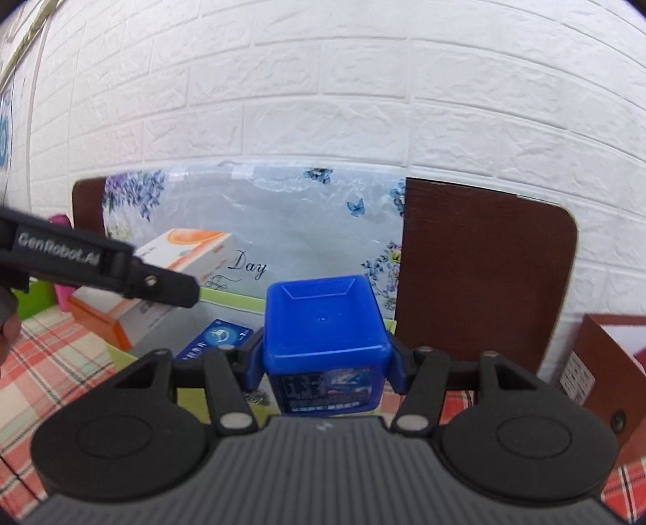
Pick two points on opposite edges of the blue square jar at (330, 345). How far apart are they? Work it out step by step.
Real size ≈ 4.6 cm
Opposite edges: (263, 352), (389, 340)
Size in the image = √((389 − 263)² + (352 − 340)²) = 127 px
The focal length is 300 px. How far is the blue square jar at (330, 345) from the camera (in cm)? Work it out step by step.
Depth = focal length × real size ÷ size in the image = 300 × 4.6 ÷ 127 = 10.9 cm
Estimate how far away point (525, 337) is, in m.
0.292
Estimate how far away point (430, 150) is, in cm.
29.4
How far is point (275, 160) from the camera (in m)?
0.343
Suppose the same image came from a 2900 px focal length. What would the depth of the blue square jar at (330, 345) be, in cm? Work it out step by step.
Depth = focal length × real size ÷ size in the image = 2900 × 4.6 ÷ 127 = 105.0 cm
